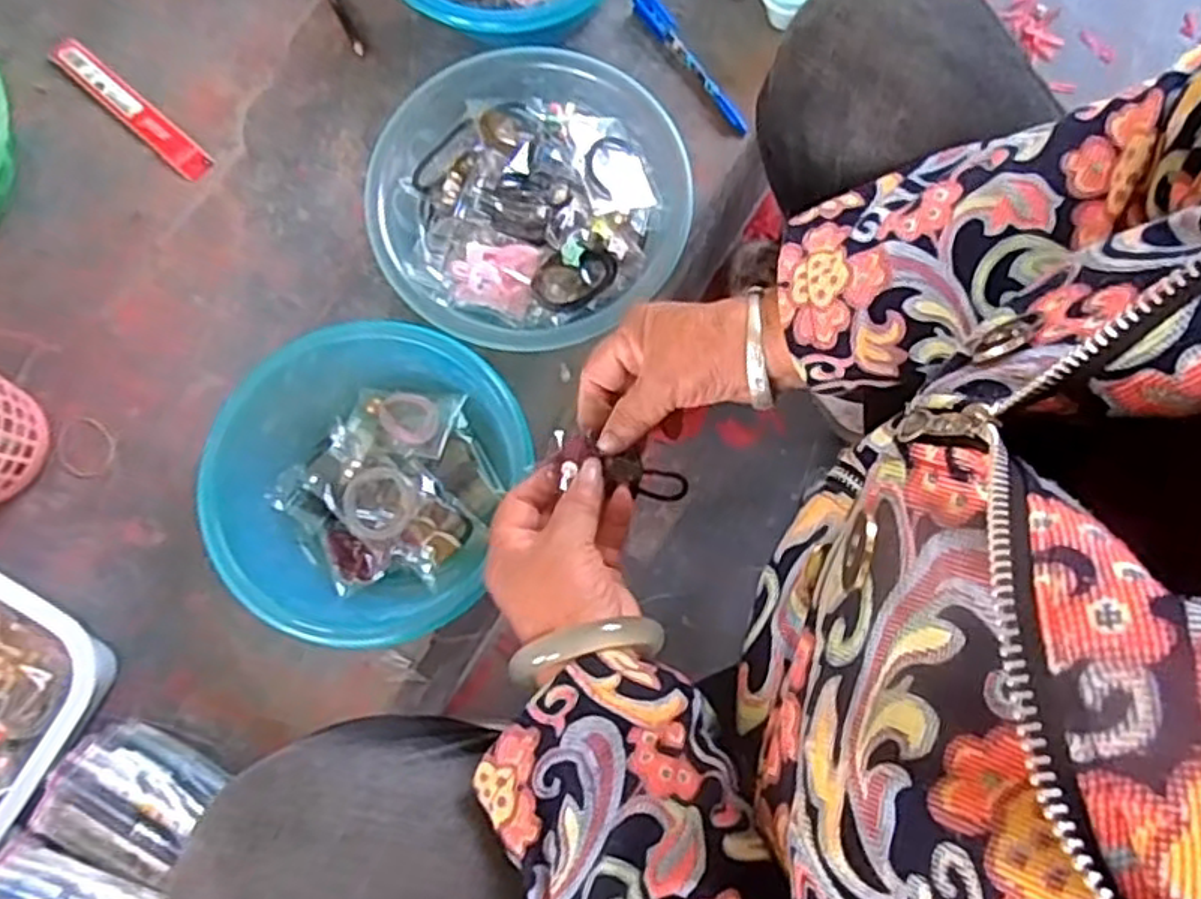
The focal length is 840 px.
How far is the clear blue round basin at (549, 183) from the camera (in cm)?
66.8
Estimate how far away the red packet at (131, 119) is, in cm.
71.5
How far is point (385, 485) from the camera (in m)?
0.581
